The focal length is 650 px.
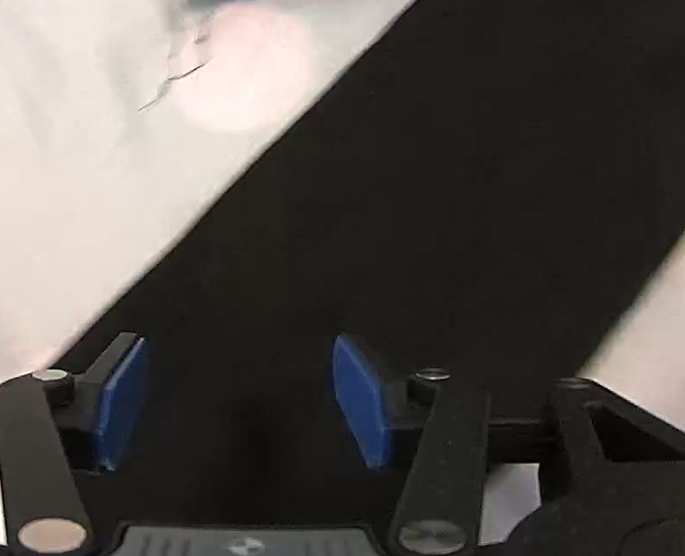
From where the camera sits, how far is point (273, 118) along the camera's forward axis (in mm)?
277

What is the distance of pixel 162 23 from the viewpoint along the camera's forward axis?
29.0 centimetres

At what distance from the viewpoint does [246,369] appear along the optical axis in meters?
0.245

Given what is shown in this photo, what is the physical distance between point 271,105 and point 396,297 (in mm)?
102

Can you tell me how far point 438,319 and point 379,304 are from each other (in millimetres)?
23

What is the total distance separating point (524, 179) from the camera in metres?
0.262

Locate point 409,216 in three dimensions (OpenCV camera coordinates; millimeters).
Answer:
(27, -24, 258)

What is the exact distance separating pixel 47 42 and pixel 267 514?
24.9 centimetres

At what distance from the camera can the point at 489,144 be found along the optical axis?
0.264m

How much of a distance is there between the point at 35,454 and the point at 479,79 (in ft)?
0.809

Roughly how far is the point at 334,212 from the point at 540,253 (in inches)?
3.39

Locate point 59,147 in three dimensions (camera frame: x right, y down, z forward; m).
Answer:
(-0.130, -0.059, 0.274)

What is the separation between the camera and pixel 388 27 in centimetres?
27.5

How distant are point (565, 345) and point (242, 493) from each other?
0.450 ft

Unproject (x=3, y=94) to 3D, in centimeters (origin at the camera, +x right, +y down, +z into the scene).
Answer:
(-16.7, -8.9, 28.0)

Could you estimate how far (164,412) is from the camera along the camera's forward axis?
9.52 inches

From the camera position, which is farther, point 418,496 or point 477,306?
point 477,306

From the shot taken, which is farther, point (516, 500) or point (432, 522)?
point (516, 500)

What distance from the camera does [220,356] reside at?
0.810 feet

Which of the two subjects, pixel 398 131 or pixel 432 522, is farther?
pixel 398 131

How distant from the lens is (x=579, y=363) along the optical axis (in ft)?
0.816
